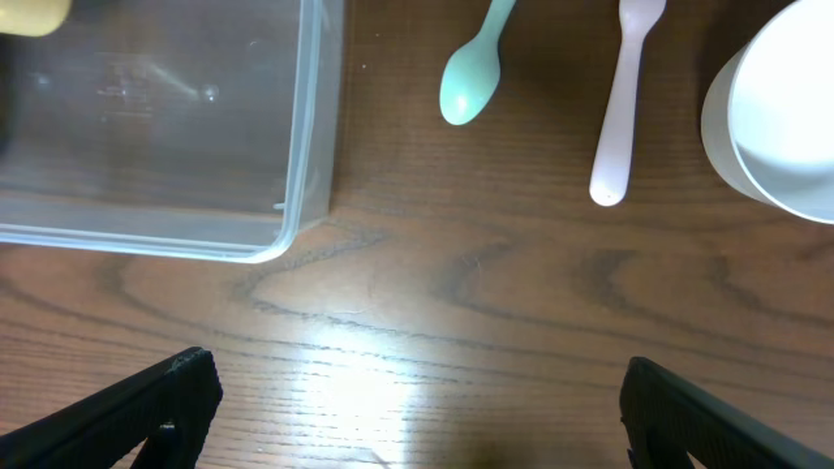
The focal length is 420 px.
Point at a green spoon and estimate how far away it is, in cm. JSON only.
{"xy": [473, 67], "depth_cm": 25.5}
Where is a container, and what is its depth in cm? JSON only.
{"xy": [170, 99], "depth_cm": 28.1}
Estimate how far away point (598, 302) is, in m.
0.27
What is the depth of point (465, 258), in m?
0.28
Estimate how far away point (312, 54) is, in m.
0.27
